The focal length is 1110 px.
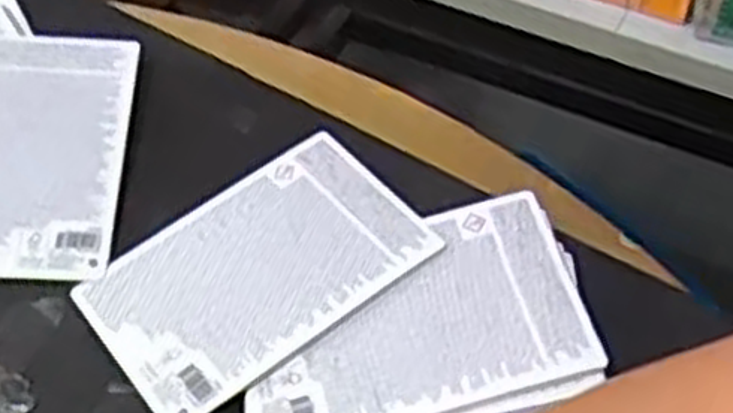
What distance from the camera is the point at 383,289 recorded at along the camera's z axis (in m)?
0.566

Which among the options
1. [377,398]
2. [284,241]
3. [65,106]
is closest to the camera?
[377,398]

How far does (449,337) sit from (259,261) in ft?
0.369

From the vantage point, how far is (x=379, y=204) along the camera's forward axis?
59.7 centimetres

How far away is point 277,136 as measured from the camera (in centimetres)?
67.3

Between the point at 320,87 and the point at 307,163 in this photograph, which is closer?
the point at 307,163

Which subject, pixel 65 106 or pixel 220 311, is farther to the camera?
pixel 65 106

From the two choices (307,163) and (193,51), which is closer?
(307,163)

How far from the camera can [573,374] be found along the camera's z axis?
520mm

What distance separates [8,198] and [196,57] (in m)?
0.161

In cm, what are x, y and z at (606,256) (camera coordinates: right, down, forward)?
(13.3, 2.8, 61.7)

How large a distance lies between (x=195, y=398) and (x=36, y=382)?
0.276ft

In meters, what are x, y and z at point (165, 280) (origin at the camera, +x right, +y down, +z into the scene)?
(-0.106, 0.039, 0.588)

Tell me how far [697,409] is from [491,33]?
0.484 metres

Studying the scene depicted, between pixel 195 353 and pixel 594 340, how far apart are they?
0.196 meters

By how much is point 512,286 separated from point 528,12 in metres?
0.247

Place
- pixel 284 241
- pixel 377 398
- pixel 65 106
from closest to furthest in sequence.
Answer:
pixel 377 398 < pixel 284 241 < pixel 65 106

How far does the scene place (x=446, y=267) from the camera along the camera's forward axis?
0.570m

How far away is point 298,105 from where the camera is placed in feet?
2.263

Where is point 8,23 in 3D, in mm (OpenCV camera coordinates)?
(-223, -114, 694)

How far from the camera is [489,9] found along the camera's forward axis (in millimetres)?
748

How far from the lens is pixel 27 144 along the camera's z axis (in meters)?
0.637

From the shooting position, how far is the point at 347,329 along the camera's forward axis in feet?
1.811
